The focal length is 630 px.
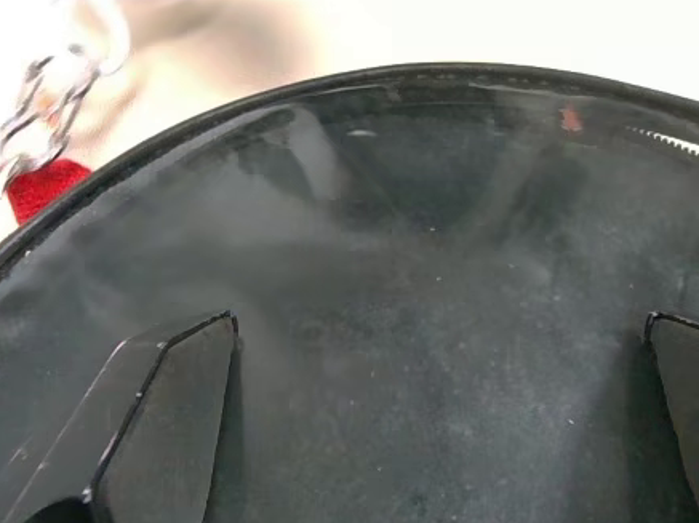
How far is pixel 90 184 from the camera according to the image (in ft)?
0.446

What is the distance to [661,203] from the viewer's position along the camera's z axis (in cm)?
11.7

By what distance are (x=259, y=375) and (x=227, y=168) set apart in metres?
0.051

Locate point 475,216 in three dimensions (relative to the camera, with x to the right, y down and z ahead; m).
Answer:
(0.025, -0.009, 0.122)

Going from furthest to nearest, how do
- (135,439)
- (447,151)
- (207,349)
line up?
(447,151) → (207,349) → (135,439)

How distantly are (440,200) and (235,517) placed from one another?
2.73 inches

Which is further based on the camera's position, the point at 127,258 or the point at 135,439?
the point at 127,258

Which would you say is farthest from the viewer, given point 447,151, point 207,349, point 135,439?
point 447,151

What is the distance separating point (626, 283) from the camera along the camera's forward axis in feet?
0.357

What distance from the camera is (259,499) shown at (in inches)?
3.67

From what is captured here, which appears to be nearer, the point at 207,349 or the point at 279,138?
the point at 207,349

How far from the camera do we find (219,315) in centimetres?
10.4

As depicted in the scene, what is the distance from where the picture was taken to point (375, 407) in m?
0.100

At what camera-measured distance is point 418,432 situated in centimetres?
9.7

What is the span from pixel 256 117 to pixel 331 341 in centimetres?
6.1

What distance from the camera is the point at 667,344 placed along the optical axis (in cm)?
9.4

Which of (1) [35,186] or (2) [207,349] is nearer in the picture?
(2) [207,349]

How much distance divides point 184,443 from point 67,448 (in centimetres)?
1.9

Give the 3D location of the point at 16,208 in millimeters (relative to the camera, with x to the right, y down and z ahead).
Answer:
(-79, -13, 155)

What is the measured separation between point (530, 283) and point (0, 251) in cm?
10.2

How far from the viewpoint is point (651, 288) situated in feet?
0.353

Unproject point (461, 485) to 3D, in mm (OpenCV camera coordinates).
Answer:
(16, 33, 91)
